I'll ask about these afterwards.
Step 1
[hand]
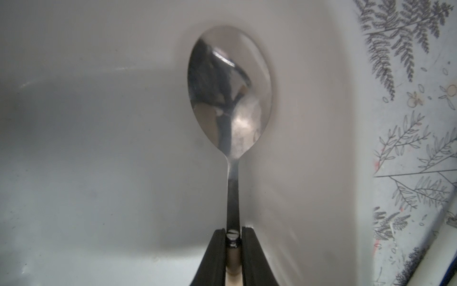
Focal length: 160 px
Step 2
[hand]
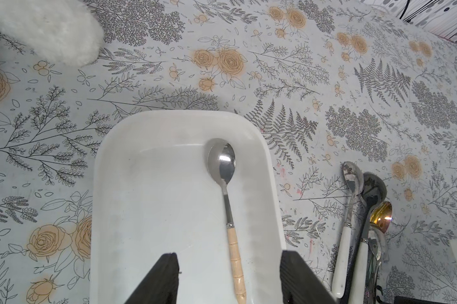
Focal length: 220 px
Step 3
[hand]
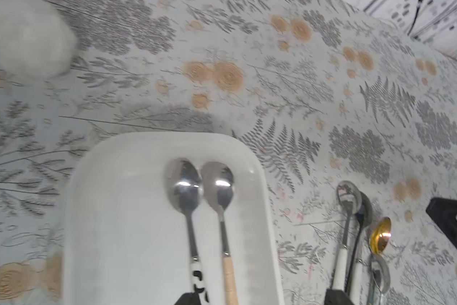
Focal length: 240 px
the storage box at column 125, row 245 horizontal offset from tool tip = Left: 12.9 cm
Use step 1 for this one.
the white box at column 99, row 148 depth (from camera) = 8.5 cm
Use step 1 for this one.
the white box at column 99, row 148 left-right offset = Left: 7.0 cm
